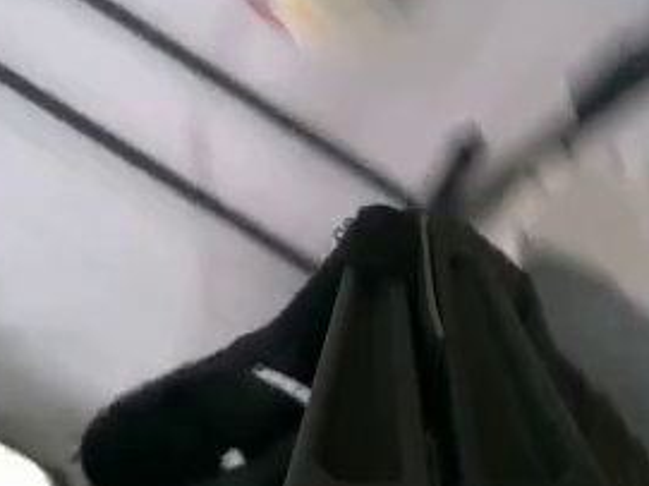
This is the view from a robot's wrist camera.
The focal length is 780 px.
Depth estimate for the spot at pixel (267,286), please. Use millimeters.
Estimated at 933 mm.
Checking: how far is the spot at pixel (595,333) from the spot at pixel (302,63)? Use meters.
Estimated: 0.508 m.
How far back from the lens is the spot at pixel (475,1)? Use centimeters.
109.2 cm or so.
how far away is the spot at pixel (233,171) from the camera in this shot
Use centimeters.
95.9 cm or so.
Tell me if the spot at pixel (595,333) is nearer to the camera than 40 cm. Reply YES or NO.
NO
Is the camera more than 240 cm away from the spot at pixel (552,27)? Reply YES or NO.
NO
